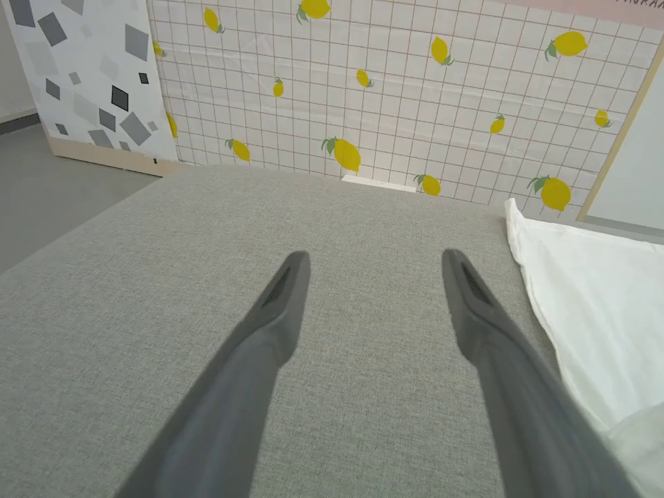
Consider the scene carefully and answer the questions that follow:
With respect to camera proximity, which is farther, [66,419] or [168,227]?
[168,227]

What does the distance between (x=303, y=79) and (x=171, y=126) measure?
0.49 metres

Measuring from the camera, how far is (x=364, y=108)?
0.90 meters

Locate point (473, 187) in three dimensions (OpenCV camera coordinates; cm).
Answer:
(40.6, -17.7, 93.3)

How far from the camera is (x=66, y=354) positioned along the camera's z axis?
0.811ft

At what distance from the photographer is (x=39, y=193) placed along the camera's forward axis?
117.6 centimetres

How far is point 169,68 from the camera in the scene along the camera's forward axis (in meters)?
1.00

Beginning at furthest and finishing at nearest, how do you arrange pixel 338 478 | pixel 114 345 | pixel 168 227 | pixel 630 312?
pixel 168 227 → pixel 630 312 → pixel 114 345 → pixel 338 478

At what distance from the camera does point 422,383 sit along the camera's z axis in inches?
9.10

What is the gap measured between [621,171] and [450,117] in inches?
23.45

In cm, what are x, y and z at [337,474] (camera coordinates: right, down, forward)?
(0.3, 12.6, 19.1)

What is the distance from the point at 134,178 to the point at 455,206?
1225mm

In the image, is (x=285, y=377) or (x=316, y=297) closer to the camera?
(x=285, y=377)

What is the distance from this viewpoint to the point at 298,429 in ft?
0.69

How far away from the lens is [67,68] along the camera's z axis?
42.88 inches

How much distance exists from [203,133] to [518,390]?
3.914ft

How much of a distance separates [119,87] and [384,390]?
1.26m

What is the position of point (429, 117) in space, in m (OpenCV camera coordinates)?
(0.258, -0.349, 0.861)

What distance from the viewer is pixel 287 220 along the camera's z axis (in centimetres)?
39.1

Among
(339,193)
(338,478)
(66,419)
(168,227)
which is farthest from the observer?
(339,193)

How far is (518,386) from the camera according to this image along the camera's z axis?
0.220 feet

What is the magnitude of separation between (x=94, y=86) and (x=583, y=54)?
1390mm

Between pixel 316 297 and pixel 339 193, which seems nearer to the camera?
pixel 316 297
